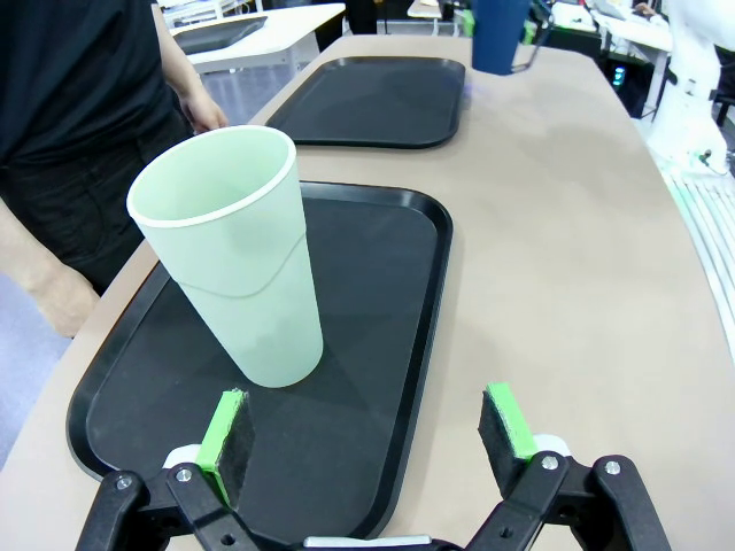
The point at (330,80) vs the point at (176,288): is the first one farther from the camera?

yes

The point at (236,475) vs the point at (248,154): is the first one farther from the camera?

no

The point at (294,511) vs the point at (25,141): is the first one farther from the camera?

no

